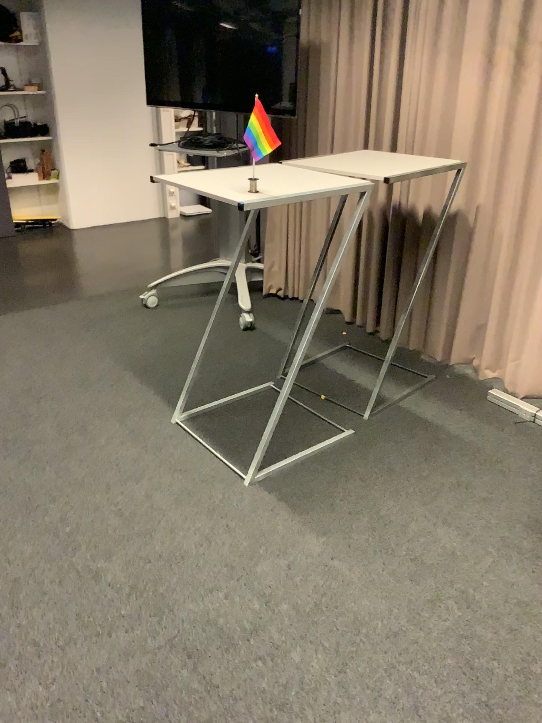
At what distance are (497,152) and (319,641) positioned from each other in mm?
2226

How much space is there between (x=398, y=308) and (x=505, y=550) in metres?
1.19

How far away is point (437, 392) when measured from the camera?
3041 mm

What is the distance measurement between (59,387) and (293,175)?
5.22 ft

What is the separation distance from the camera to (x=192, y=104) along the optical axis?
367 centimetres

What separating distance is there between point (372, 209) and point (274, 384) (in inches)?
46.7

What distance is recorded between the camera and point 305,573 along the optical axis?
1.93 metres

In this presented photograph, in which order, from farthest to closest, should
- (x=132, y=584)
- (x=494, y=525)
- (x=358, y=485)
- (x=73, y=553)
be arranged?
(x=358, y=485), (x=494, y=525), (x=73, y=553), (x=132, y=584)

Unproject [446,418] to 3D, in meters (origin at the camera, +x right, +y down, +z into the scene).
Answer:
(0.83, 0.30, 2.83)

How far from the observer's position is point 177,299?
4215mm

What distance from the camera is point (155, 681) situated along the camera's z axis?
1598 mm

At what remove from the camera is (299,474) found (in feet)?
7.93

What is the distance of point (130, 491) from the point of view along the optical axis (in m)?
2.31

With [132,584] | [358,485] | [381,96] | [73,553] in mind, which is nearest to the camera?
[132,584]

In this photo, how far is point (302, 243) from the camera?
397cm

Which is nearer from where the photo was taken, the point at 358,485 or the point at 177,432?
the point at 358,485

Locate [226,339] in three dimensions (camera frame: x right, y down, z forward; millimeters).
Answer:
(-263, -88, 3602)

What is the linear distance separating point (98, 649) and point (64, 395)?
1.52 meters

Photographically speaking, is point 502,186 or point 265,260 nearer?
point 502,186

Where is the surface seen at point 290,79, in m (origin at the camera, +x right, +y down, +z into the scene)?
(0.12, -1.57, 3.45)

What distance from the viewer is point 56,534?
2.10 meters

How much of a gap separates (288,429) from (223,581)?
3.01 feet

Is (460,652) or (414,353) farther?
(414,353)
